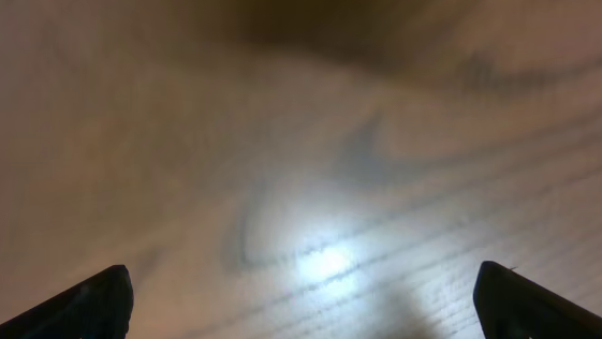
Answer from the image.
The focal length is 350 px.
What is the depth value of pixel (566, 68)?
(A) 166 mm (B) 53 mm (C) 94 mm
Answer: A
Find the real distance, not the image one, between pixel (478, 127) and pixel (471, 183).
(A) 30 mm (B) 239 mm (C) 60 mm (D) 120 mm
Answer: A
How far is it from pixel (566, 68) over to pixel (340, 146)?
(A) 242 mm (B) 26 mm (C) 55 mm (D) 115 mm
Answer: D
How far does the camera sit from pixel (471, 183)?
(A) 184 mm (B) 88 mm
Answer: A
